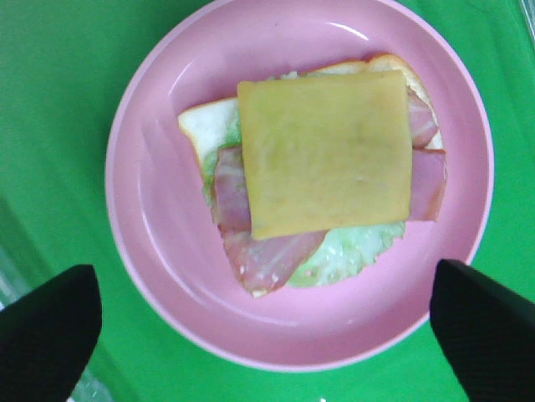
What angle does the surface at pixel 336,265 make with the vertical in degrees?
84

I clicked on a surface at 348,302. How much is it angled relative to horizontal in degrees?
24

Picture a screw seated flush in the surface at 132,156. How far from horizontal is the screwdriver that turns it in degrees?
39

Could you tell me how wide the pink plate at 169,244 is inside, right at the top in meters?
0.201

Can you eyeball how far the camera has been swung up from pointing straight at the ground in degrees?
17

